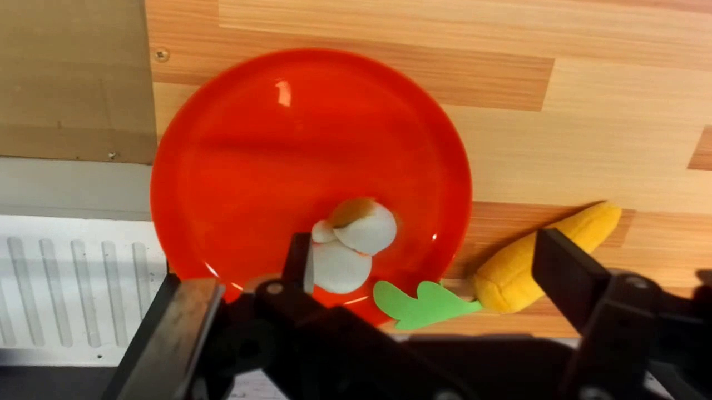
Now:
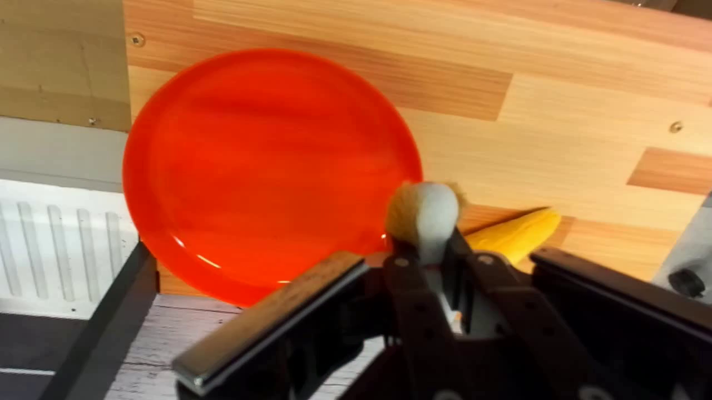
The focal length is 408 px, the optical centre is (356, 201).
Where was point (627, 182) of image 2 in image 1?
[688, 167]
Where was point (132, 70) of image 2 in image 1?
[157, 87]
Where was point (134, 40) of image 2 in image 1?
[159, 54]
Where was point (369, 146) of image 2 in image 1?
[407, 148]
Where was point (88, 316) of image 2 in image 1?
[115, 363]
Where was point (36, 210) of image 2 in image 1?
[59, 246]
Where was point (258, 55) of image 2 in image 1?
[288, 59]
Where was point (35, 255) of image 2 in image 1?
[58, 297]
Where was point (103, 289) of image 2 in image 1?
[131, 331]
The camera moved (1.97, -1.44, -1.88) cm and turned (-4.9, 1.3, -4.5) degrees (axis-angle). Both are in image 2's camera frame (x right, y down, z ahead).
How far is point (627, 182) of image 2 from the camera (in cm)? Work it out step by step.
Same point in image 1: (688, 167)
Lens distortion: small
Corrected for the turn = (688, 167) rotated by (4.9, -1.3, 4.5) degrees = (678, 158)
Shift in x = 678 − 627 = 51 px
Pixels from centre = 678 − 356 = 322 px
Depth = (focal length × move right − pixels from centre × move ahead) / shift = (408 × 1.97 − 322 × (-1.88)) / 51 = (803.76 − (-605.36)) / 51 = 1409.12 / 51 = 27.6 cm
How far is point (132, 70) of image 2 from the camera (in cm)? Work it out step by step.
Same point in image 1: (157, 87)
Lens distortion: small
Corrected for the turn = (157, 87) rotated by (4.9, -1.3, 4.5) degrees = (151, 30)
Shift in y = 30 − 70 = -40 px
Pixels from centre = 30 − 201 = -171 px
Depth = (focal length × move down − pixels from centre × move ahead) / shift = (408 × (-1.44) − (-171) × (-1.88)) / (-40) = (-587.52 − 321.48) / (-40) = -909 / (-40) = 22.7 cm
